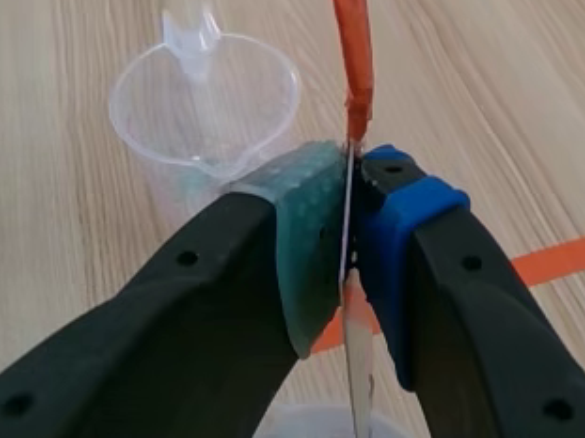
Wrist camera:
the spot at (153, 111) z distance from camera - 15.7 inches.
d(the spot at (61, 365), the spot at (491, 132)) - 16.9 inches.
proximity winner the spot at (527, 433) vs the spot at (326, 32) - The spot at (527, 433).
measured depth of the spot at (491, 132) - 18.5 inches.
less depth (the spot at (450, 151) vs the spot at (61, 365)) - The spot at (61, 365).
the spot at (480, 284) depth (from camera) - 3.3 inches.
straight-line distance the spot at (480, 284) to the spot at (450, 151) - 15.4 inches.
